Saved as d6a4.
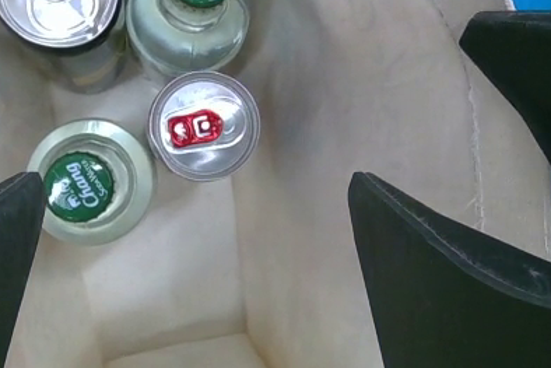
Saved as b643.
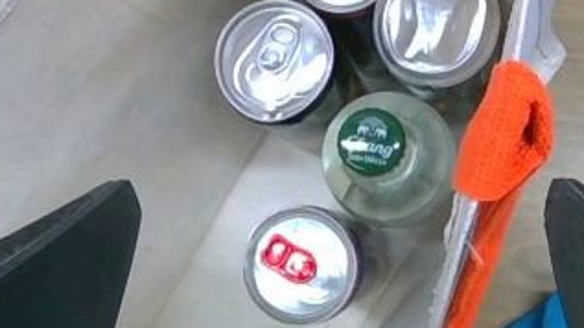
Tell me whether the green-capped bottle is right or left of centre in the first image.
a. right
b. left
b
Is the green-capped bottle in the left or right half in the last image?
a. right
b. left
a
